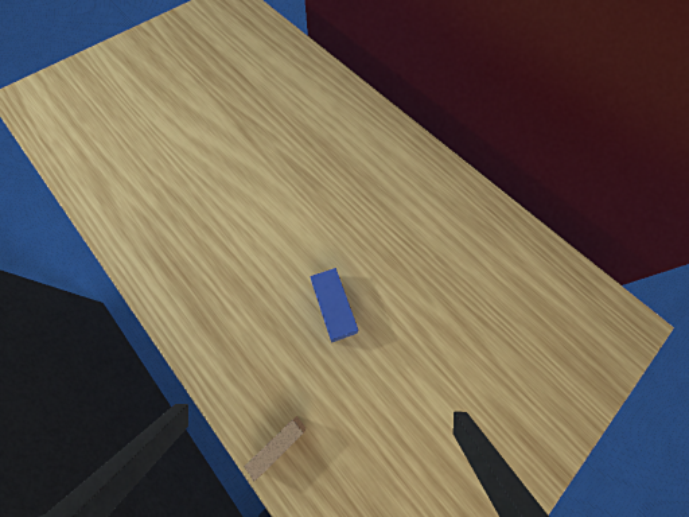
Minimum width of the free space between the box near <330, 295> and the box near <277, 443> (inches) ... 3.6 in
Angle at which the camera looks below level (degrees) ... 69 degrees
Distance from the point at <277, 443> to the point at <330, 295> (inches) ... 6.6 in
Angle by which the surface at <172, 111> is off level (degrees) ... 0 degrees
